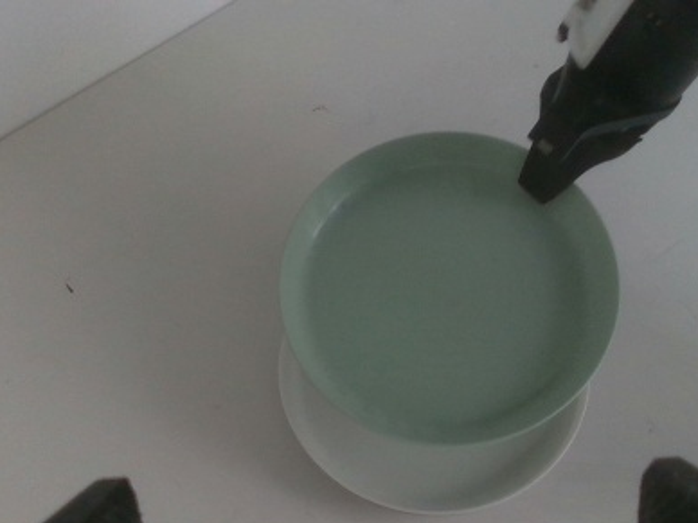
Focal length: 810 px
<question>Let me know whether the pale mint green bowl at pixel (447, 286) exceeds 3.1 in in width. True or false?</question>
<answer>True</answer>
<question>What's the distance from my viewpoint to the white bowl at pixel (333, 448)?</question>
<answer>19.1 in</answer>
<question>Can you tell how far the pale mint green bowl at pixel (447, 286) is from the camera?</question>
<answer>18.0 in</answer>
